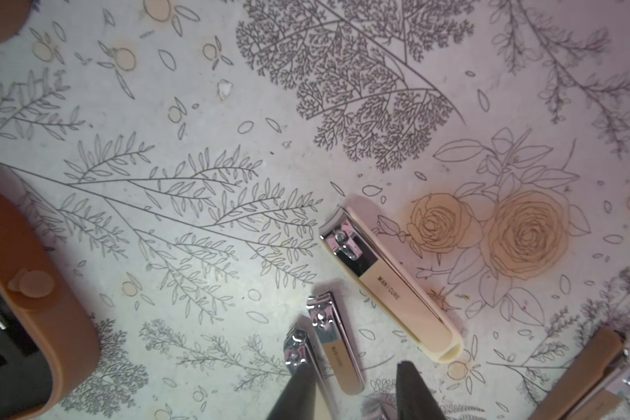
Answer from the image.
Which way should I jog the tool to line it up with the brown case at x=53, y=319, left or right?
Left

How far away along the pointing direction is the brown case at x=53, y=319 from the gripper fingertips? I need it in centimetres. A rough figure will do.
3 centimetres

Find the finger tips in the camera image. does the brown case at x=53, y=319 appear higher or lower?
Higher

